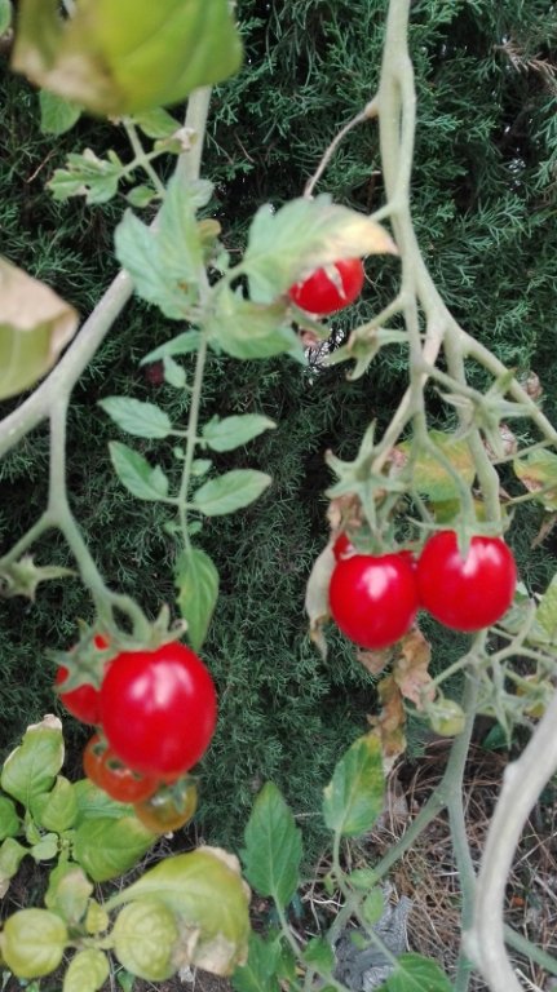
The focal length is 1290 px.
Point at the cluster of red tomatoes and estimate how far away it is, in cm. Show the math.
Pixel: (420, 585)
Edges: (330, 599), (516, 575)
Size in pixels = sqrt((516 - 330)^2 + (599 - 575)^2) = 188 px
Physical size ≈ 4.8 cm
Depth = focal length * physical size / size in pixels = 1290 * 4.8 / 188 = 32.9 cm
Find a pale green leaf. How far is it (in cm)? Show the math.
Pixel: (273, 846)
Edges: (268, 782), (278, 904)
Size in pixels = sqrt((278 - 268)^2 + (904 - 782)^2) = 122 px
Physical size ≈ 4.3 cm
Depth = focal length * physical size / size in pixels = 1290 * 4.3 / 122 = 45.5 cm
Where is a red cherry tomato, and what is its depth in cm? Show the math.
Pixel: (159, 709)
Edges: (155, 650), (164, 779)
Size in pixels = sqrt((164 - 155)^2 + (779 - 650)^2) = 129 px
Physical size ≈ 3.0 cm
Depth = focal length * physical size / size in pixels = 1290 * 3.0 / 129 = 30.0 cm
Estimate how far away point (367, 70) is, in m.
0.50
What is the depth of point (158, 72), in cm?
25.5
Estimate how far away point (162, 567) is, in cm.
58.8
